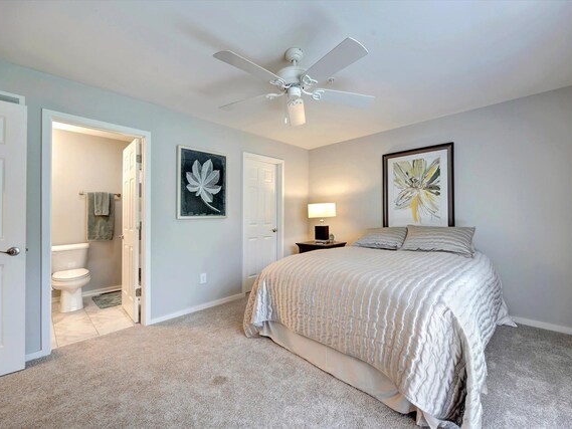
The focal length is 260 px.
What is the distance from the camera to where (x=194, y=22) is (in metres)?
1.64

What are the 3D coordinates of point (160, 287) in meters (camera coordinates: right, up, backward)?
(-1.36, -0.80, -2.87)

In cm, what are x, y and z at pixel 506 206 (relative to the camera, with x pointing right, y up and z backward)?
(235, 9, -272)

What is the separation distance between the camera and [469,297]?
1598 millimetres

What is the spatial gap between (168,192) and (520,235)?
3.78m

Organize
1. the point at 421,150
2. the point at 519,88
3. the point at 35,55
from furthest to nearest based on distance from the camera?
the point at 421,150, the point at 519,88, the point at 35,55

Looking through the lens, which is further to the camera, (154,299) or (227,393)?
(154,299)

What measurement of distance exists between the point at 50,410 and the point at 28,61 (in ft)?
8.05

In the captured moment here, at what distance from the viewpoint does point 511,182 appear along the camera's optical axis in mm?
2689

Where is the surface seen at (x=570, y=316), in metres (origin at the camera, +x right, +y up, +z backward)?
(2.67, -0.96, -2.37)

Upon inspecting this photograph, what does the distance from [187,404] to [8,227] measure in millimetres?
1803

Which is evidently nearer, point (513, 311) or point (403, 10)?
point (403, 10)

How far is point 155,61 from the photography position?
2055mm

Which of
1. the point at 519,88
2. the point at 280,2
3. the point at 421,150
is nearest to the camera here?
the point at 280,2

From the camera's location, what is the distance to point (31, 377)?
190 centimetres

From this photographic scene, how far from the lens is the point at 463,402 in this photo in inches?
51.8

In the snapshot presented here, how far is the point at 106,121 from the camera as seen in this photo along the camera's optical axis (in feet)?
8.29

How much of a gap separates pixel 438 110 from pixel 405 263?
6.45 feet

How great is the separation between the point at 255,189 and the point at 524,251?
130 inches

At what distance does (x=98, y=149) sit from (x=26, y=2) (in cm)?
282

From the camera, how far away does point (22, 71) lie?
2.14 metres

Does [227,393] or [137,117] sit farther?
[137,117]

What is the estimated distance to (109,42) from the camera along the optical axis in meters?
1.84
